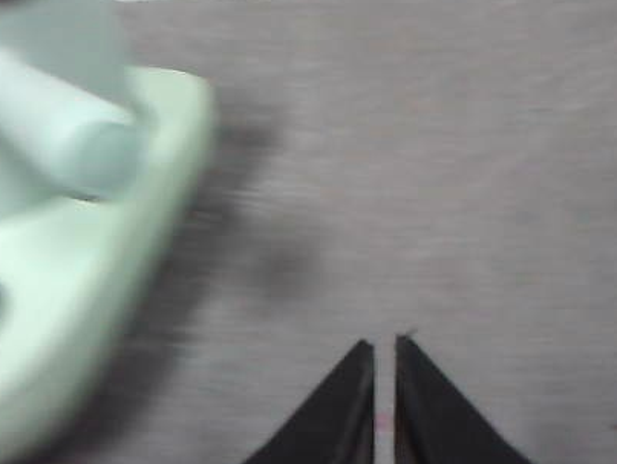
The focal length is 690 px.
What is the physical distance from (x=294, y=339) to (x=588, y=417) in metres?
0.12

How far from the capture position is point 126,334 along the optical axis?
0.32 meters

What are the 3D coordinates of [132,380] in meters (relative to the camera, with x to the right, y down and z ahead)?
(-0.071, 0.061, 0.296)

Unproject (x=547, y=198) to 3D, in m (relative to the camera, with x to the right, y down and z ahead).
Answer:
(0.126, -0.018, 0.355)

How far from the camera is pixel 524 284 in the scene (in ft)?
1.00

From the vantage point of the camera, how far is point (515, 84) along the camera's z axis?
46.5 cm

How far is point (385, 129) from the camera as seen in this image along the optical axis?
43.9cm

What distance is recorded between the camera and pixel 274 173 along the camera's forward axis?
0.41m

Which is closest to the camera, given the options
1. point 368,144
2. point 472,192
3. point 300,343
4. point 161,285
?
point 300,343

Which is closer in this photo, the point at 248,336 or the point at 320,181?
the point at 248,336

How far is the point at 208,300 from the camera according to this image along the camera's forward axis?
32.9cm

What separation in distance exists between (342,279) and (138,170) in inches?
5.02

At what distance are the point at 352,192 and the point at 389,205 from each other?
2.6 centimetres

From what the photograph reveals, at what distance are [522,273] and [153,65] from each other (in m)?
0.38

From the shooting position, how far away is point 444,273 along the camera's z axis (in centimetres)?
31.9

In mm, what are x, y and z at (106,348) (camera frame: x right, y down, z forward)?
(-78, 45, 283)

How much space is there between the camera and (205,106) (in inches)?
15.14

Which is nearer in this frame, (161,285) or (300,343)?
(300,343)

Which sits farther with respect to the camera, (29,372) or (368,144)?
(368,144)

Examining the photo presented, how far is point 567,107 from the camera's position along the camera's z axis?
42.9cm

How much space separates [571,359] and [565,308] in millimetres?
29

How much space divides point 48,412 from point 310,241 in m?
0.15

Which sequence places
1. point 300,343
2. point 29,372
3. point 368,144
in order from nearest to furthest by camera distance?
point 29,372 → point 300,343 → point 368,144
